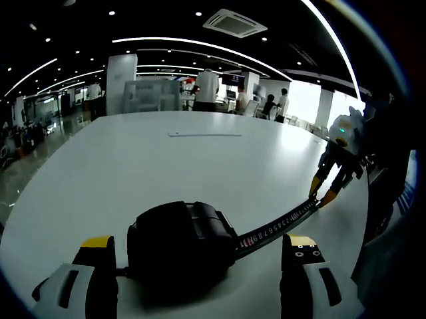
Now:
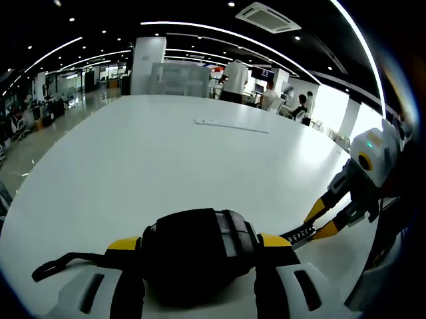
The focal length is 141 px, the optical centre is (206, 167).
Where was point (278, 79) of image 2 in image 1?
[249, 82]
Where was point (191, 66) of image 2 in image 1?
[162, 80]
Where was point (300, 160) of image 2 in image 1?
[279, 155]
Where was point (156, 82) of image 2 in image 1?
[130, 101]
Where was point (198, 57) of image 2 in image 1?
[169, 71]
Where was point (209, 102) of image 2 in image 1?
[182, 114]
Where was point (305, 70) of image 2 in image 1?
[274, 70]
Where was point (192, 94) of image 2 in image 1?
[165, 108]
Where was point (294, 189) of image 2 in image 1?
[277, 183]
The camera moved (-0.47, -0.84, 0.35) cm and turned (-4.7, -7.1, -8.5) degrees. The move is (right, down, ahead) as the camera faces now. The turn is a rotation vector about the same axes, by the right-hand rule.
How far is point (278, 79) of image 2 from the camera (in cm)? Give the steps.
In image 1: (249, 82)
Lens distortion: too large to triangulate
Estimated depth ≈ 471.7 cm
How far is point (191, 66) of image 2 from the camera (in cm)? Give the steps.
In image 1: (162, 80)
Lens distortion: too large to triangulate
Estimated depth ≈ 87.1 cm
